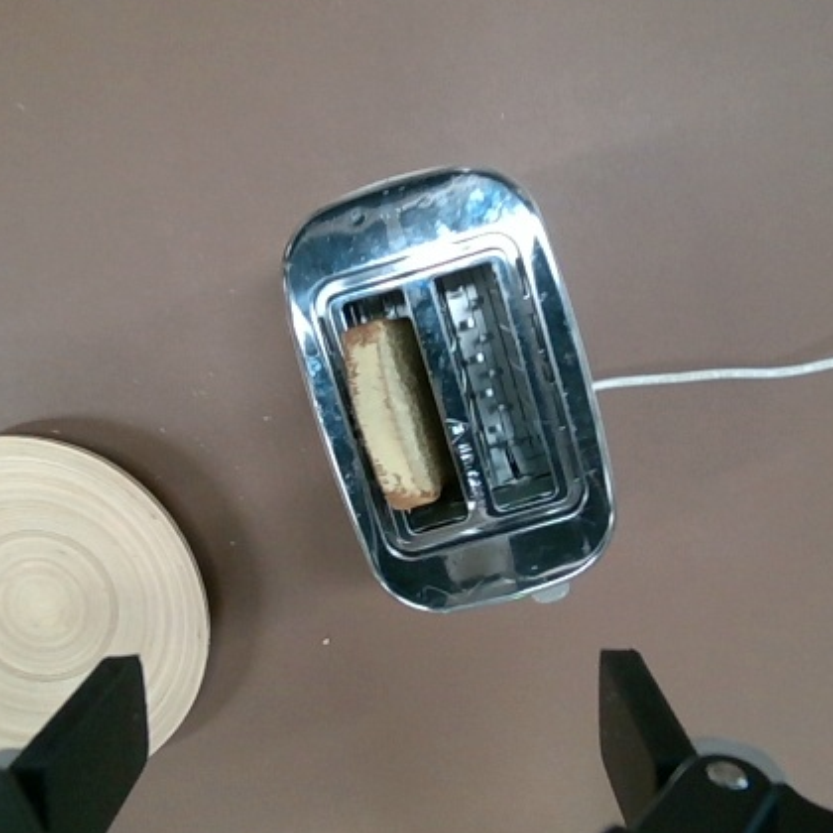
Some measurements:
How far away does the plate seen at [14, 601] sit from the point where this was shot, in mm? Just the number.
626
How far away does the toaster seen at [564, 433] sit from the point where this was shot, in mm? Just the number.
439
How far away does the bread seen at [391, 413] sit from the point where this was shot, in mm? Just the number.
395
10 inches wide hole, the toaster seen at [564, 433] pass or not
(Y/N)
Y
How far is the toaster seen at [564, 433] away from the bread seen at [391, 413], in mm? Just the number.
107
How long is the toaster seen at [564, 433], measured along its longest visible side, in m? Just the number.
0.246
